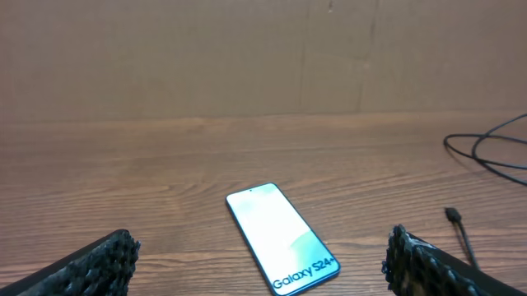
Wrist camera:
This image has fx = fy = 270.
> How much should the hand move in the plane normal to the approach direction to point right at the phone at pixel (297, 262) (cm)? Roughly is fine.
To line the gripper up with the phone at pixel (297, 262) in its own frame, it should move 3 cm to the right and 15 cm down.
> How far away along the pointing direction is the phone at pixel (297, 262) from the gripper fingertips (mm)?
For the fingertips to be even with the phone at pixel (297, 262), the arm must advance 124 mm.
